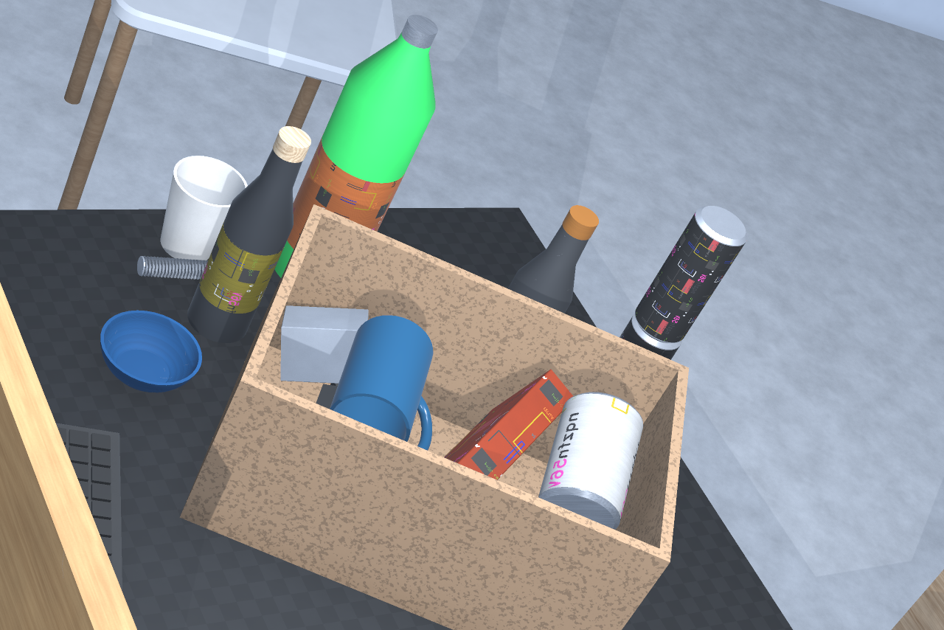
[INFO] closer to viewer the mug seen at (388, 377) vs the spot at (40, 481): The spot at (40, 481).
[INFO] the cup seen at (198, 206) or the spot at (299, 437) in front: The spot at (299, 437).
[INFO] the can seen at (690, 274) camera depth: 1.64 m.
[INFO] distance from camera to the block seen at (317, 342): 1.65 m.
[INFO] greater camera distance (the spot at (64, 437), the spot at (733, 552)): The spot at (733, 552).
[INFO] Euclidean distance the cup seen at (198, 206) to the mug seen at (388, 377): 0.32 m.
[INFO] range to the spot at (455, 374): 1.72 m.
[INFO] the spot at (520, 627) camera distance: 1.55 m.
